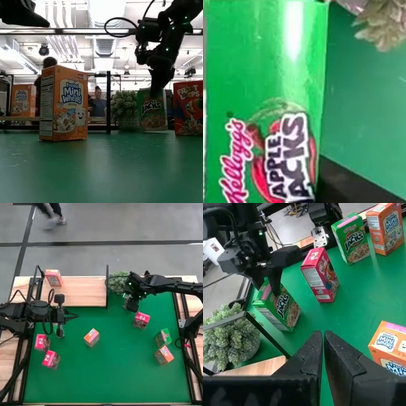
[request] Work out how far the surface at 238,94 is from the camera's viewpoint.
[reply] 3.4 inches.
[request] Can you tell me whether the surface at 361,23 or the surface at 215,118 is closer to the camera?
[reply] The surface at 215,118.
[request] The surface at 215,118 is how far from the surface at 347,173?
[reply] 1.2 inches.
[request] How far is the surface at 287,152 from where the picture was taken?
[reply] 3.6 inches.
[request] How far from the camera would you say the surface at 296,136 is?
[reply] 3.6 inches.
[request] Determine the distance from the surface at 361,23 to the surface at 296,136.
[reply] 2.8 inches.
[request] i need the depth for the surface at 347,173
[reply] 3.7 inches.
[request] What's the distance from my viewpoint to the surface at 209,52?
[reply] 3.4 inches.
